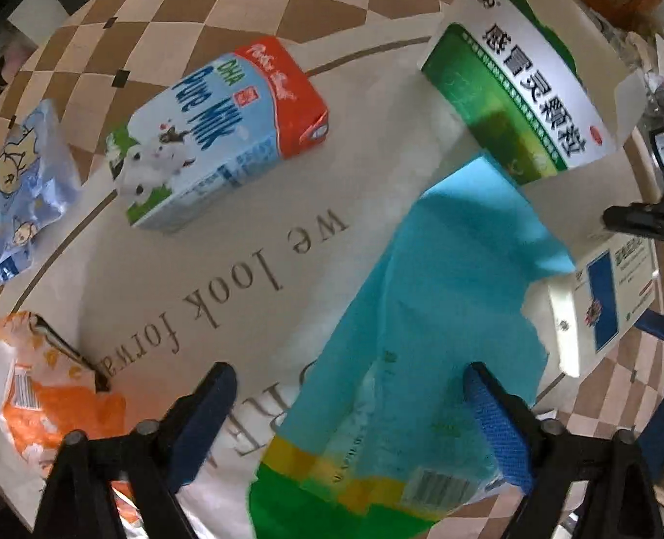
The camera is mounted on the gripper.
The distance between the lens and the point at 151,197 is 0.105 metres.
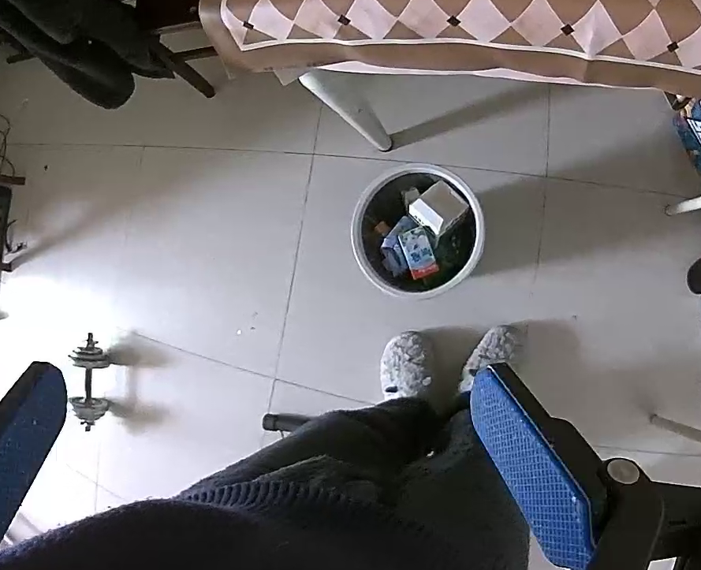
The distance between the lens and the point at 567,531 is 0.079 metres.
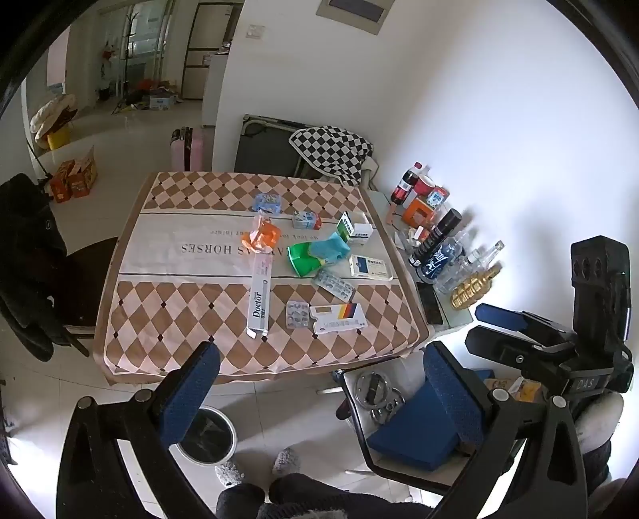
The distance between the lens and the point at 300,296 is 0.598 metres.
